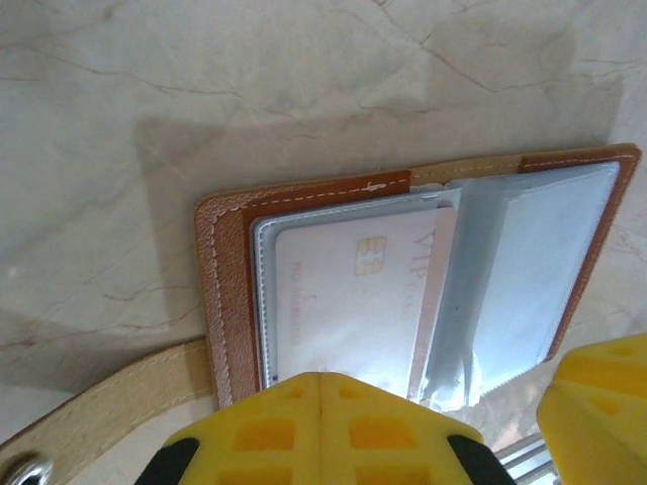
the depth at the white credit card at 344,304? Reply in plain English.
The camera is 0.109 m from the white credit card at 344,304.
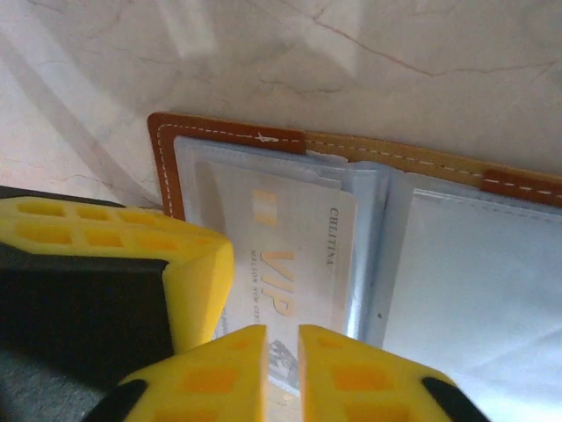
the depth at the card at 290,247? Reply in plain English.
The camera is 0.101 m from the card at 290,247.
